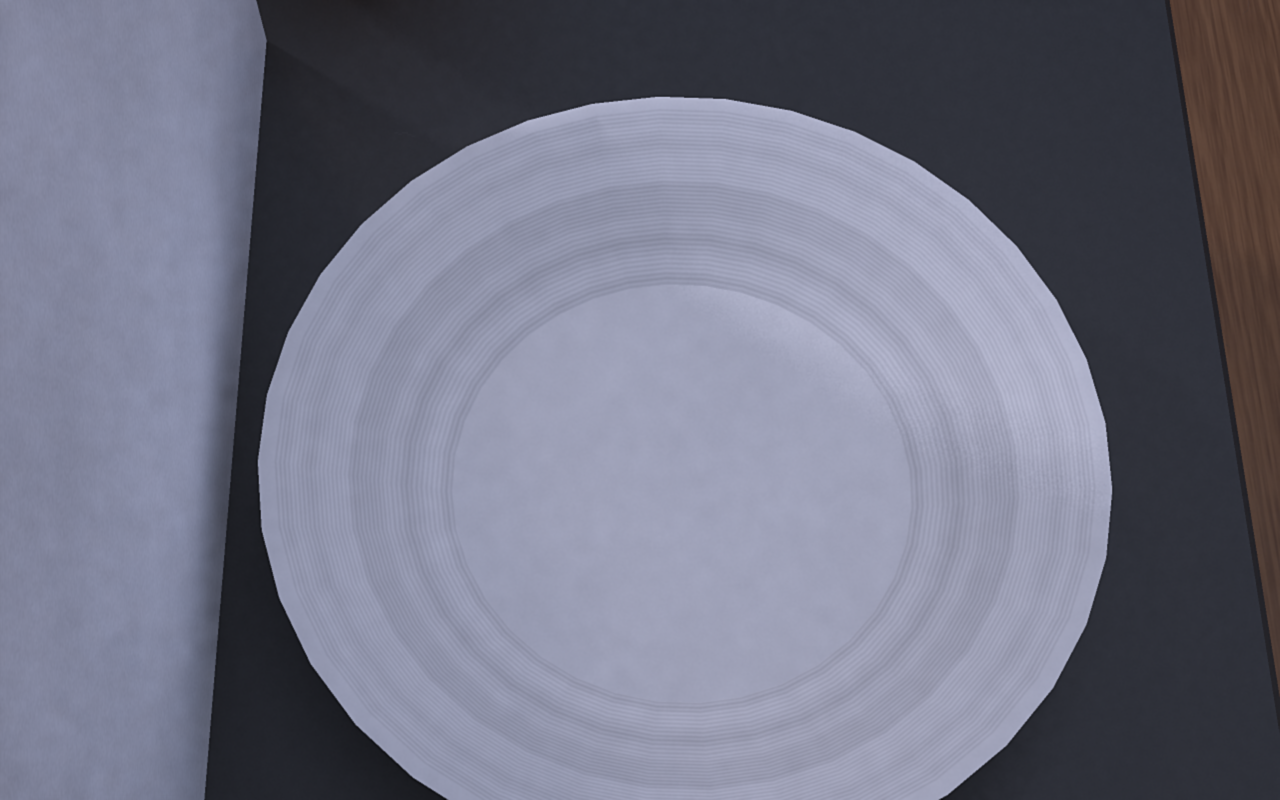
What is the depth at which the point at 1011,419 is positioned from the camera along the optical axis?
0.359 m

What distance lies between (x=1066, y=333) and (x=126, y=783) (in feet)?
0.651

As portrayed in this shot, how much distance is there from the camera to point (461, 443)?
36.6cm

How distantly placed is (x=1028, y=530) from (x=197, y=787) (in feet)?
0.540

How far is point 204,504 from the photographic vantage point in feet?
1.116

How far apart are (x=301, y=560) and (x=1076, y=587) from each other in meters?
0.145

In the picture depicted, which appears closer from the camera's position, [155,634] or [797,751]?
[155,634]

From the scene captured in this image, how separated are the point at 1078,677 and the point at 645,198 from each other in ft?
0.438

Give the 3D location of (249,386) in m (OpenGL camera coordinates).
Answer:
(-0.082, 0.003, -0.375)

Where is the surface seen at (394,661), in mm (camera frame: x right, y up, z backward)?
(-46, -49, -331)

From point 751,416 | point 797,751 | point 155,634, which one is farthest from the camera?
point 751,416

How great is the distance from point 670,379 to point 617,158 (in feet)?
0.163

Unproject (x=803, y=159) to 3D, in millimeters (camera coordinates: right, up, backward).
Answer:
(35, 51, -381)

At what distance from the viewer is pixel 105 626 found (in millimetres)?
268

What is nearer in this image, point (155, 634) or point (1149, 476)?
point (155, 634)

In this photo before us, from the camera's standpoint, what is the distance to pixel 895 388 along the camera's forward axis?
372 mm

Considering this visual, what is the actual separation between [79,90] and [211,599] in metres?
0.120

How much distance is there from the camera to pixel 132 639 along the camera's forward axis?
0.933 ft

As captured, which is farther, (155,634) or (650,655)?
(650,655)

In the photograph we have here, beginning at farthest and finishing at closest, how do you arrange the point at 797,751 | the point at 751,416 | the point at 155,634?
the point at 751,416 → the point at 797,751 → the point at 155,634

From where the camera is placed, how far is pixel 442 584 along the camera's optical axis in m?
0.348

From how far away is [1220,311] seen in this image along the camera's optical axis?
1102 mm

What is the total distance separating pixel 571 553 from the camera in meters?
0.355
